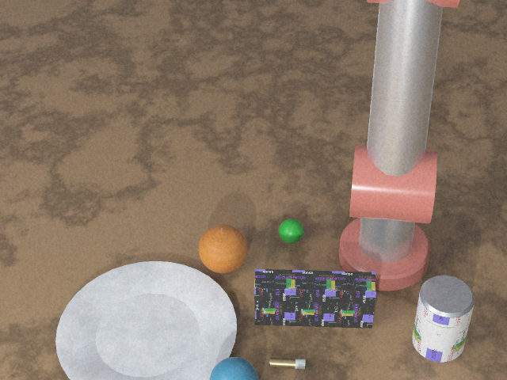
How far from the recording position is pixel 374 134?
1.237 meters

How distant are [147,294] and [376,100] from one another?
0.456m

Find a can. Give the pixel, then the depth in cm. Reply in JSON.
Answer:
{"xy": [443, 318], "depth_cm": 119.2}

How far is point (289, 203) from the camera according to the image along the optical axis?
150.2cm

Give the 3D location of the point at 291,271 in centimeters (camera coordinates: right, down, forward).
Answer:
(5.5, 11.8, 128.0)

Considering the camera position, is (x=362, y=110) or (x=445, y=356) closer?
(x=445, y=356)

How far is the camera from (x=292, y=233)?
1.407 meters

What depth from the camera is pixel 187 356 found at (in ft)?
4.181

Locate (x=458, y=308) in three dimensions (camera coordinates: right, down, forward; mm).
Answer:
(274, 159, 1193)

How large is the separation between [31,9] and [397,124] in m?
1.056

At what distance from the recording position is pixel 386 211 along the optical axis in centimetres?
126.4

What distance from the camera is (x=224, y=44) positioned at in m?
1.842

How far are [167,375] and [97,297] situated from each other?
7.12 inches

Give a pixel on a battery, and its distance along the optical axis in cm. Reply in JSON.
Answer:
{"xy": [287, 362], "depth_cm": 125.2}

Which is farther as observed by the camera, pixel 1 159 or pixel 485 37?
pixel 485 37

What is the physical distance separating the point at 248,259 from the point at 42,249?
1.092 ft

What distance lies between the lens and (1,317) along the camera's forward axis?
133.7 centimetres

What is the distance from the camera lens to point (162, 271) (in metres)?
1.379
